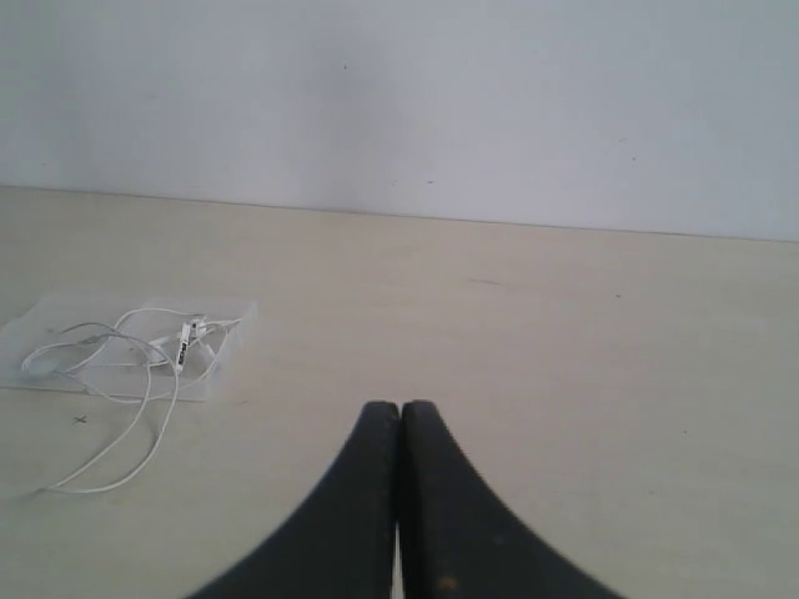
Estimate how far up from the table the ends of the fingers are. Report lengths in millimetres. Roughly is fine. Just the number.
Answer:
200
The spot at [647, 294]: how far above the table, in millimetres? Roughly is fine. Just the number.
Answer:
0
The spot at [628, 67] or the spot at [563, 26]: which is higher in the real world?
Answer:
spot at [563, 26]
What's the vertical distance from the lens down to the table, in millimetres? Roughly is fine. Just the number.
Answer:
286
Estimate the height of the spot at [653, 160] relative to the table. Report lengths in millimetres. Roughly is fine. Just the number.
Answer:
82
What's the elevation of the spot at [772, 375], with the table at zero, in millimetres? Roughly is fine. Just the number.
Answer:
0
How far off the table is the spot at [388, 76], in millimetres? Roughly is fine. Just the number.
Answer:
156
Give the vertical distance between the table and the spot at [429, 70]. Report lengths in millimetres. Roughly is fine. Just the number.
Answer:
164
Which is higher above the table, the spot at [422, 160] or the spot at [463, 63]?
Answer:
spot at [463, 63]
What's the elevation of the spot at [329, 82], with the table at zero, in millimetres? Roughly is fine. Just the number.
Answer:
147
